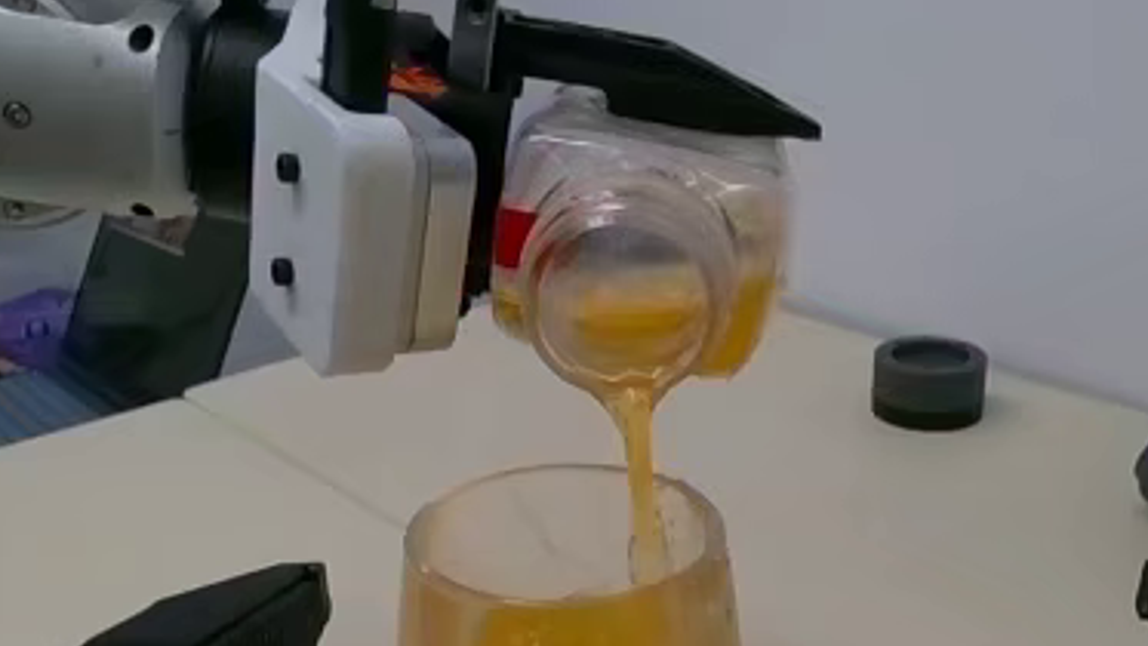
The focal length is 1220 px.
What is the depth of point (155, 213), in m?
0.274
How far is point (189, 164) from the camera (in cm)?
26.7
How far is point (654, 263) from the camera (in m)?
0.224
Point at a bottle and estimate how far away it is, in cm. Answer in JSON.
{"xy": [638, 253], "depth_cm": 22.3}
